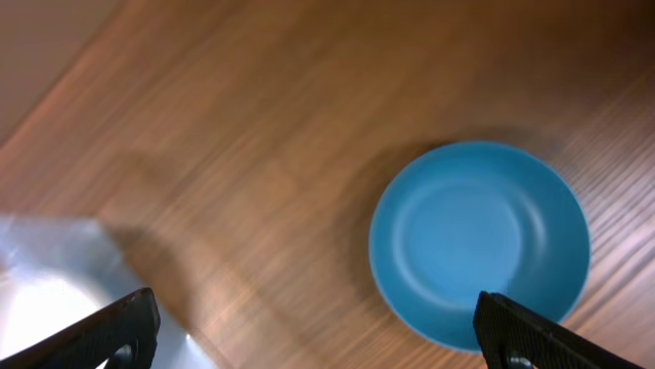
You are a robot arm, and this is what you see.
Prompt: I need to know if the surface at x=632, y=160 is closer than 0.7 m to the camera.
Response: yes

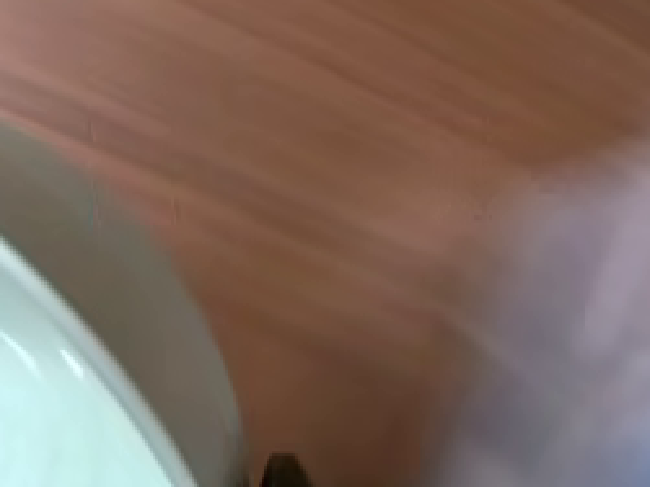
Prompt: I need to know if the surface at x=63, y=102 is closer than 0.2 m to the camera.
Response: no

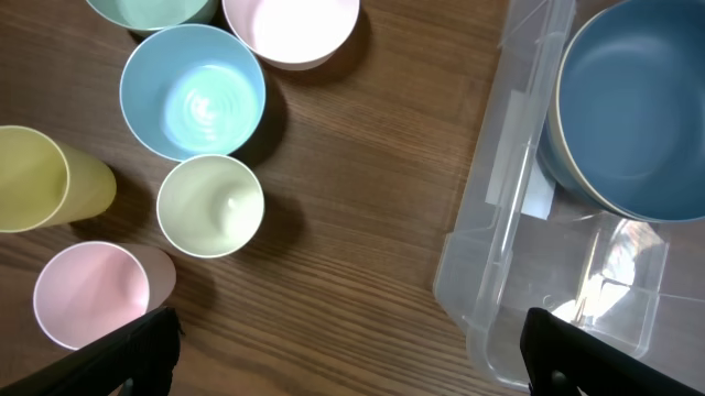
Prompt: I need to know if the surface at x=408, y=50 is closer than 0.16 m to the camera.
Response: no

